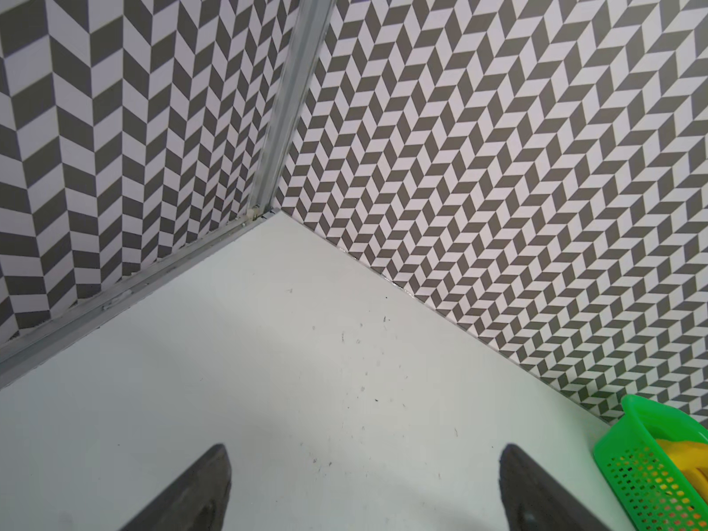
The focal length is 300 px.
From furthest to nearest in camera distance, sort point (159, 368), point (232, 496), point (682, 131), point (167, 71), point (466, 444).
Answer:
point (682, 131), point (466, 444), point (167, 71), point (159, 368), point (232, 496)

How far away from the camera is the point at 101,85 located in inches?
9.38

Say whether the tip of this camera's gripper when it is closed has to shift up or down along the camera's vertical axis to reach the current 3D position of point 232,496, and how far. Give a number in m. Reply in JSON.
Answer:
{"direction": "down", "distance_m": 0.105}

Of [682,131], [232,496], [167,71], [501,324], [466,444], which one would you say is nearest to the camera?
[232,496]

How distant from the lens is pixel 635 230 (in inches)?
17.73

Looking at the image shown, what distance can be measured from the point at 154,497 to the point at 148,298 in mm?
176

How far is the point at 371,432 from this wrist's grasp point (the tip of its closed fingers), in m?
0.246

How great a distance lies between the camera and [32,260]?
25.0 cm

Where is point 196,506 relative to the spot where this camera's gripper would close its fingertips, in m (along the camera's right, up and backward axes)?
(-0.039, 0.005, 0.022)

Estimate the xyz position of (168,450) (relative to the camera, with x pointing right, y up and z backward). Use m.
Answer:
(-0.140, -0.131, -0.217)

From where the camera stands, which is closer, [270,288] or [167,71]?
[167,71]

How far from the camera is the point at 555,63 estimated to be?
41.1 centimetres

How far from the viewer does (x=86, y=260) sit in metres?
0.298

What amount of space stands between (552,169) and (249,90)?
1.446ft

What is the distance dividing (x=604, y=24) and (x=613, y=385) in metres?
0.554

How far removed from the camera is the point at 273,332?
34.8 centimetres

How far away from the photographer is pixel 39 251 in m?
0.252

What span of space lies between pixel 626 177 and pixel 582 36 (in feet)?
0.614

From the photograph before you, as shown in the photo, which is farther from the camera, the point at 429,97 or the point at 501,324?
the point at 501,324

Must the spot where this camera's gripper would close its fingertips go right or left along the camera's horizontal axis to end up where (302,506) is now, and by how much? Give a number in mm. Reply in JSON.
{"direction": "left", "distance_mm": 44}

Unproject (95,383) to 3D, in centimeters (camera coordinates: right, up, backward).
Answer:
(-20.1, -8.7, -23.0)

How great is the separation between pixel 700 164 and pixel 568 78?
0.207 metres

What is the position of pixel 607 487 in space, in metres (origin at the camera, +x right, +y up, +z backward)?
(0.383, -0.314, -0.415)

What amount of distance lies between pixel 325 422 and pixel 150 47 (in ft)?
1.127

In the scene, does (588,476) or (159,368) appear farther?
(588,476)

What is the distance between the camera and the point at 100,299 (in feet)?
1.056

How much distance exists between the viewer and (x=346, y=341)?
0.396 meters
